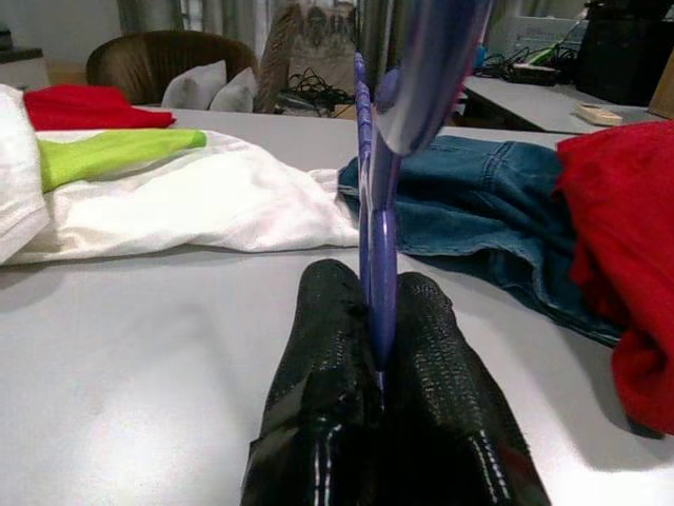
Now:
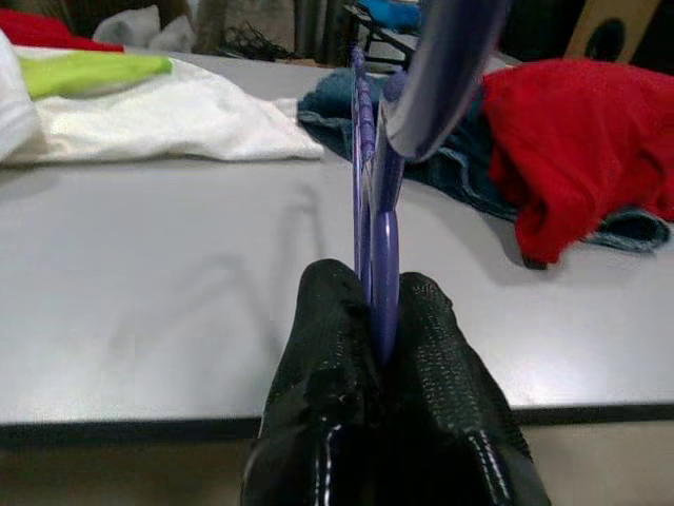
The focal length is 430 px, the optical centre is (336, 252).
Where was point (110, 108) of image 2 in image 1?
[136, 189]
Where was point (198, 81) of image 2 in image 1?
[233, 153]
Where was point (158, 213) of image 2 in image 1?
[155, 333]
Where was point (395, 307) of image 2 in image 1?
on the gripper
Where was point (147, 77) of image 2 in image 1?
[179, 152]
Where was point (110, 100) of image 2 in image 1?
[138, 180]
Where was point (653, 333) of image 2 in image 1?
out of view
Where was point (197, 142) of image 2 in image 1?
[218, 232]
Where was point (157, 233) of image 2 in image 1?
[146, 366]
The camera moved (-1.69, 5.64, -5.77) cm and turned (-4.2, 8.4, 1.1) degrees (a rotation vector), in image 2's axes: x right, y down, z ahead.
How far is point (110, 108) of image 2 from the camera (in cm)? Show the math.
Same point in image 1: (136, 189)
Lens distortion: small
Without the rotation = (136, 189) rotated by (4.2, -8.4, -1.1) degrees = (48, 154)
Disparity in x = 48 - 110 = -62 px
Pixels from centre = 48 - 336 = -288 px
Depth = (focal length * move right - pixels from centre * move ahead) / disparity = (430 * (-1.69) - (-288) * (-5.77)) / (-62) = (-726.7 - 1661.76) / (-62) = -2388.46 / (-62) = 38.5 cm
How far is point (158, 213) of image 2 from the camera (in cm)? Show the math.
Same point in image 1: (155, 333)
Lens distortion: small
Without the rotation = (155, 333) rotated by (4.2, -8.4, -1.1) degrees = (80, 310)
Disparity in y = 310 - 213 = 97 px
Pixels from centre = 310 - 252 = 58 px
Depth = (focal length * move down - pixels from centre * move ahead) / disparity = (430 * 5.64 - 58 * (-5.77)) / 97 = (2425.2 - (-334.66)) / 97 = 2759.86 / 97 = 28.5 cm
